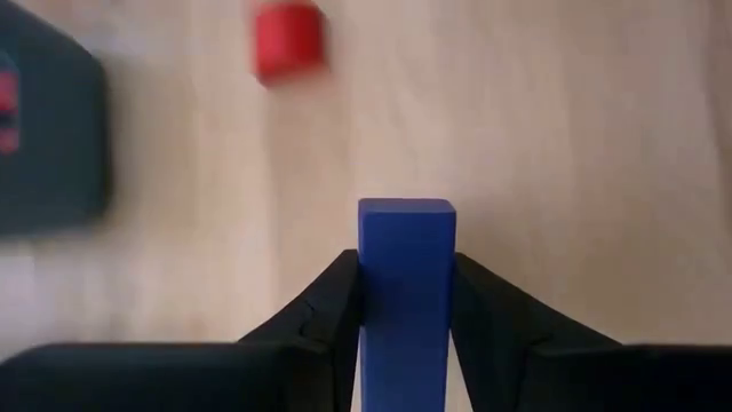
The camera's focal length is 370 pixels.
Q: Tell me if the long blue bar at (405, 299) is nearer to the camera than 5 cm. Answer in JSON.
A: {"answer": false}
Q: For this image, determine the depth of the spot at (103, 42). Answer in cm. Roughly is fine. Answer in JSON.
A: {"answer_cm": 23}
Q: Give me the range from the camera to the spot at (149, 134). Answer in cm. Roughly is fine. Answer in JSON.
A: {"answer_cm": 21}
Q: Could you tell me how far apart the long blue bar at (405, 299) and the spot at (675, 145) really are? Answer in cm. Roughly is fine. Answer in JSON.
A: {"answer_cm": 12}
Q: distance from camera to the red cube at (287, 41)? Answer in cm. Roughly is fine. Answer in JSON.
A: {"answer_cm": 17}
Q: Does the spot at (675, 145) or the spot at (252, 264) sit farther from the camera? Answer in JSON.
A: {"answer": "spot at (252, 264)"}
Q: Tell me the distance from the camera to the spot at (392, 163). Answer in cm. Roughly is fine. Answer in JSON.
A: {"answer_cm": 17}
